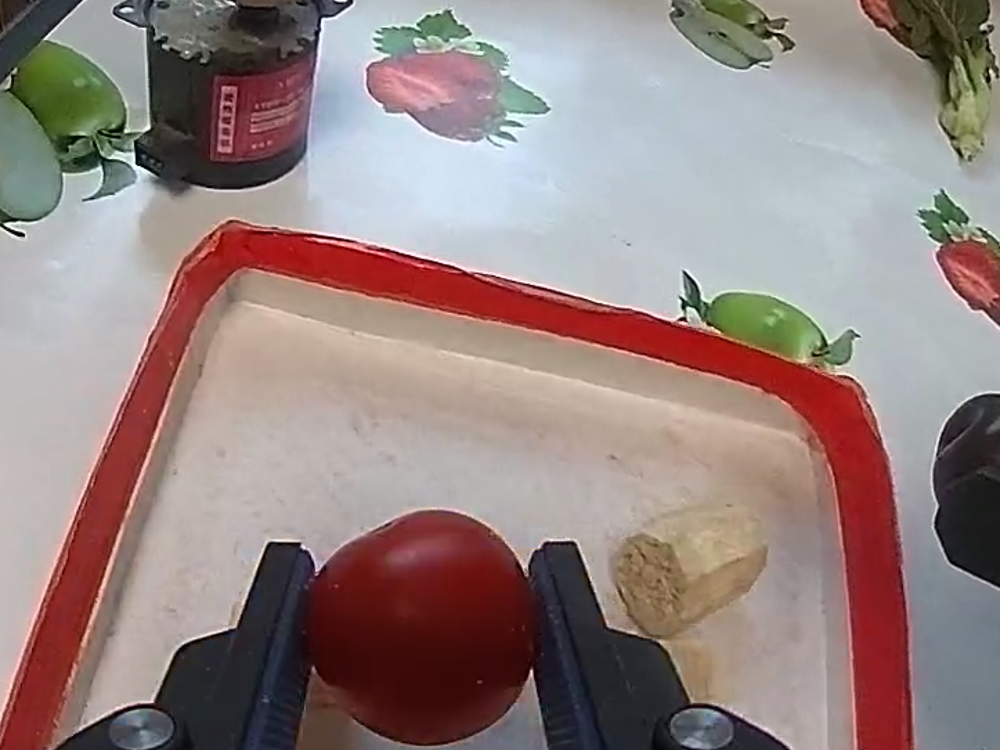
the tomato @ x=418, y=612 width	3 cm
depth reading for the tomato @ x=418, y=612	10 cm
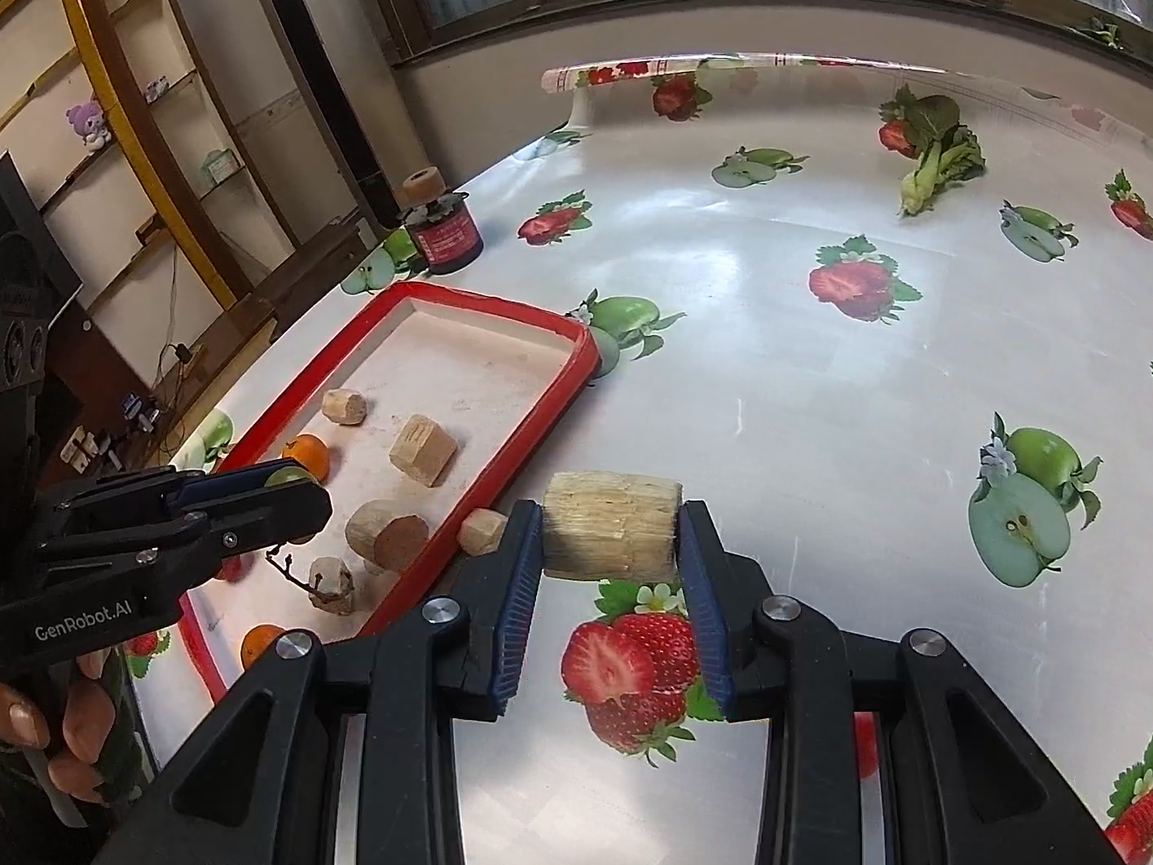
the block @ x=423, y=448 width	3 cm
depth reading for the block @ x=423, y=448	26 cm
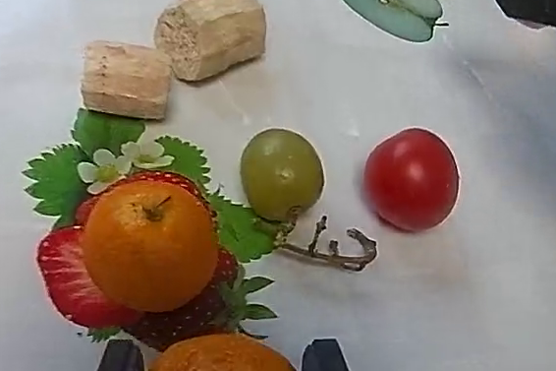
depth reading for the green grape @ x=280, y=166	18 cm
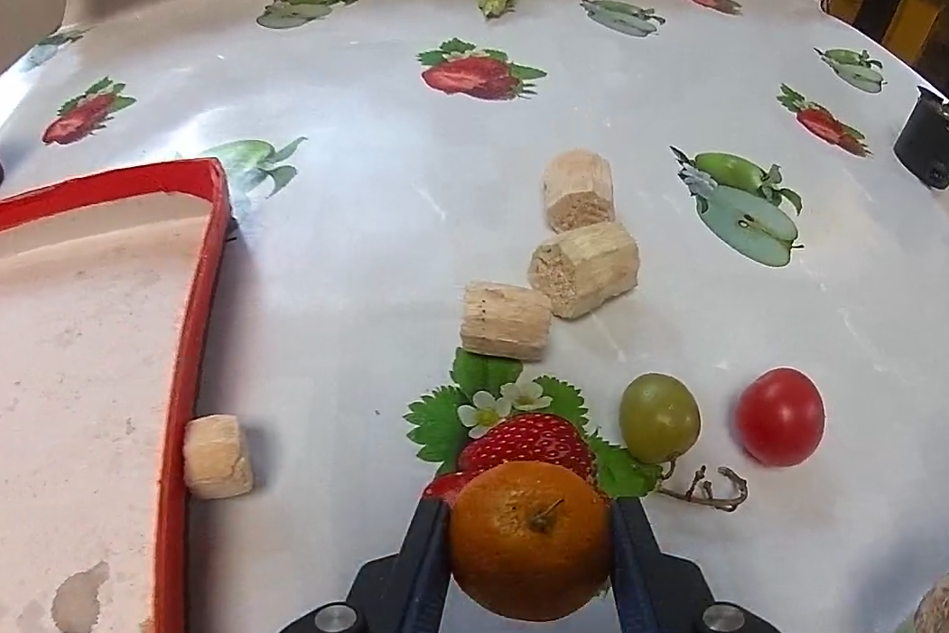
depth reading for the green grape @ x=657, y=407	16 cm
